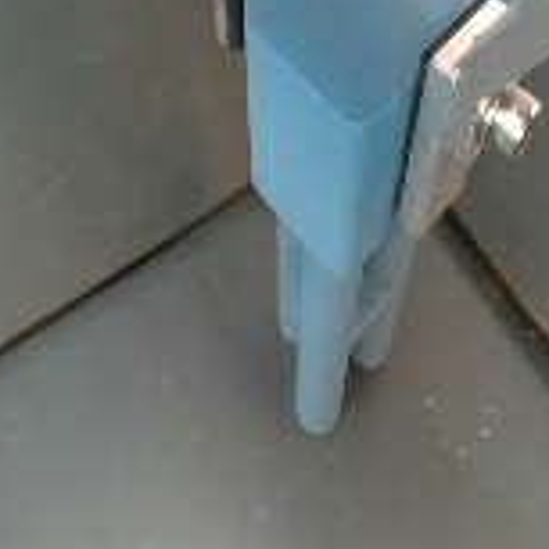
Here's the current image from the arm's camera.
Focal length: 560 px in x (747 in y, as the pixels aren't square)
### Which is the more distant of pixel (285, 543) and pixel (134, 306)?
pixel (134, 306)

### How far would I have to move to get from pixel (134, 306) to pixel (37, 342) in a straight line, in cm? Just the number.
4.3

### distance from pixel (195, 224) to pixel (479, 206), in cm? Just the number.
13.4

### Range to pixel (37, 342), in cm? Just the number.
25.2

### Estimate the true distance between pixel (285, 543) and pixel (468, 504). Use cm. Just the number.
7.3

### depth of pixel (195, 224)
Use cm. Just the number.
27.2

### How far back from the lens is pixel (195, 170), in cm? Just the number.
26.3

